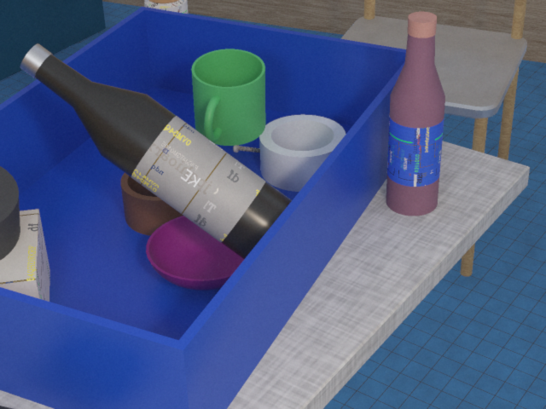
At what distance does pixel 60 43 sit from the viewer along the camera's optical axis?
141.24 inches

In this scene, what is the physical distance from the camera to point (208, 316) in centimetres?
83.1

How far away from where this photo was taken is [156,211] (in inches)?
43.94

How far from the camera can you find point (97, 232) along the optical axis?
1.144 metres

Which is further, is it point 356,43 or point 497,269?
point 497,269

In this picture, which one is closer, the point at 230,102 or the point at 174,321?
the point at 174,321

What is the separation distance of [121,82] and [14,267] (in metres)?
0.472

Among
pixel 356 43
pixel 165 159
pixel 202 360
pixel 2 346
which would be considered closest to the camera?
pixel 202 360

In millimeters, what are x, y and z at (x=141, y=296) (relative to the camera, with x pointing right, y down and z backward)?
(-136, 95, -1044)

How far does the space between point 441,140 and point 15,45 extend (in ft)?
8.417

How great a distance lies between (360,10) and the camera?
3582mm

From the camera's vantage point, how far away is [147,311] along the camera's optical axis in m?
1.024

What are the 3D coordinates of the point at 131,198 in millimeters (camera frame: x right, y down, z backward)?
(-156, -7, -1119)

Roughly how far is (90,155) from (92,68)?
113 mm

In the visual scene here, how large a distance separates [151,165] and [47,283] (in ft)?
0.586

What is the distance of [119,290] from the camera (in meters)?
1.053

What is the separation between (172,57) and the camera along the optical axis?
1.406 metres
